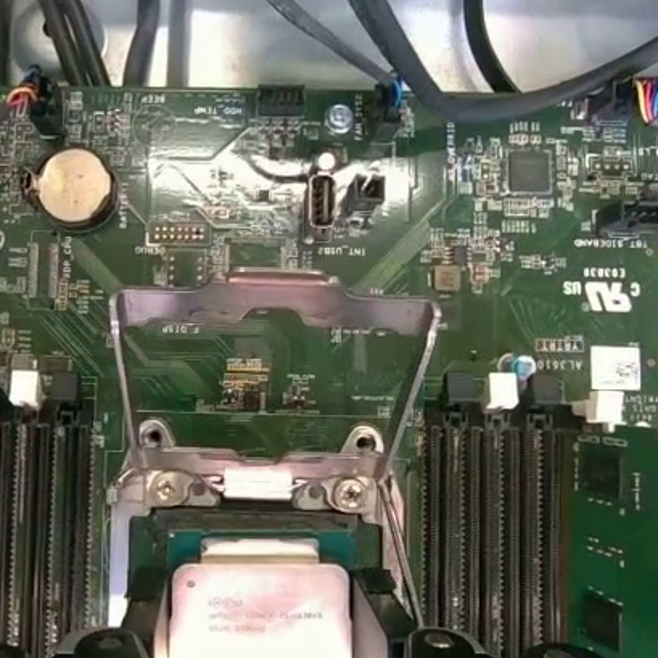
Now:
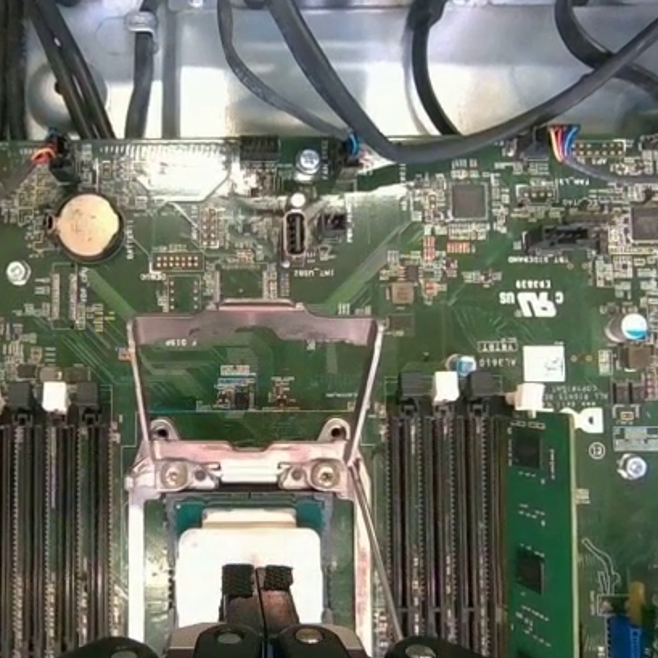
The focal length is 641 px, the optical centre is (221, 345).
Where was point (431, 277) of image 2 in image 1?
[482, 260]
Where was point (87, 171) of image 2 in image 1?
[76, 123]
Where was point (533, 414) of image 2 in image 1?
[610, 428]
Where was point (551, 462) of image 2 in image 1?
[634, 488]
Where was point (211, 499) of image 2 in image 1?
[212, 523]
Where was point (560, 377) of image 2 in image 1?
[634, 385]
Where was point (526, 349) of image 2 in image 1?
[595, 350]
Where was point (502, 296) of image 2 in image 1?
[567, 286]
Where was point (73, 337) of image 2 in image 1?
[52, 318]
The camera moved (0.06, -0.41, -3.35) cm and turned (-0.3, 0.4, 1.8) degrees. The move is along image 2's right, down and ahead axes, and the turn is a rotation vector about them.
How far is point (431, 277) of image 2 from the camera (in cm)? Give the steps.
In image 1: (482, 260)
Lens distortion: small
Without the rotation = (482, 260) rotated by (0.3, -0.4, -1.8) degrees = (474, 249)
Parallax in x = 474 - 431 = 43 px
Pixels from centre = 474 - 221 = 253 px
Depth = (focal length * move right - pixels from centre * move ahead) / parallax = (641 * 0.06 - 253 * (-3.35)) / 43 = (38.46 - (-847.55)) / 43 = 886.01 / 43 = 20.6 cm
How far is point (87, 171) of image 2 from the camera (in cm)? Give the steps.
In image 1: (76, 123)
Lens distortion: small
Without the rotation = (76, 123) rotated by (0.3, -0.4, -1.8) degrees = (64, 124)
Parallax in y = 124 - 171 = -47 px
Pixels from centre = 124 - 345 = -221 px
Depth = (focal length * move down - pixels from centre * move ahead) / parallax = (641 * (-0.41) - (-221) * (-3.35)) / (-47) = (-262.81 - 740.35) / (-47) = -1003.16 / (-47) = 21.3 cm
